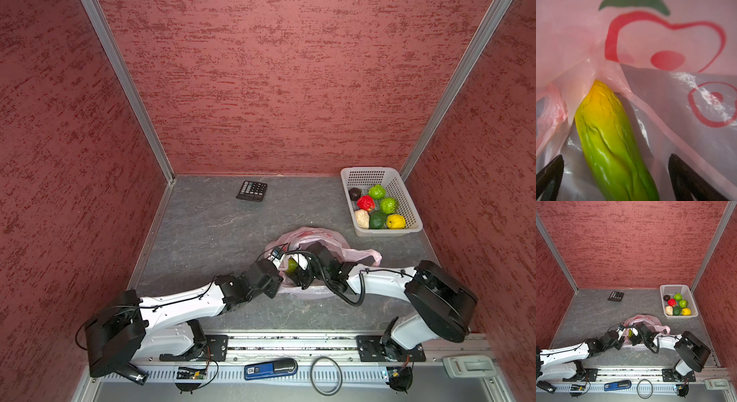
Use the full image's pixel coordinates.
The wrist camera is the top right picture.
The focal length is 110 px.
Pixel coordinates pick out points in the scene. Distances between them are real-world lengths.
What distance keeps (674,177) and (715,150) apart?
0.279ft

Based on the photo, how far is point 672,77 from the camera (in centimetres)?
17.0

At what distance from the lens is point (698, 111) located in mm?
163

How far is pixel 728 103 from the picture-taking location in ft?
0.579

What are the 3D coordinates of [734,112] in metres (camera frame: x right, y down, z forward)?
(0.123, 0.014, 0.174)

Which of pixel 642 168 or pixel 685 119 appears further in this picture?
pixel 685 119

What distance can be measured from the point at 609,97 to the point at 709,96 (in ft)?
0.450

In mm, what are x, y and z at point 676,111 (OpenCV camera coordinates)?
(49, 13, 156)

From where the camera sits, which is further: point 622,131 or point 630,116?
point 630,116

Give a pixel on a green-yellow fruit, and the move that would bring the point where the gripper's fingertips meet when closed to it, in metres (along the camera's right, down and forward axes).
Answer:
[608,132], offset (-0.004, -0.023, 0.001)

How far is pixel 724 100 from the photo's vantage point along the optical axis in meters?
0.176

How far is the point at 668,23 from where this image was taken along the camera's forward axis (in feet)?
0.648

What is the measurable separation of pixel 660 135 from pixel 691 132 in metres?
0.039

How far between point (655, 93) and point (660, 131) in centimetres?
4.5

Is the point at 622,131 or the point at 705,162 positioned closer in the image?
the point at 622,131

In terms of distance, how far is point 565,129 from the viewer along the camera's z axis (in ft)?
0.376

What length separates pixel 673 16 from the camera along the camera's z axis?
8.03 inches

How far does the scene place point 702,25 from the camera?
21.0 cm
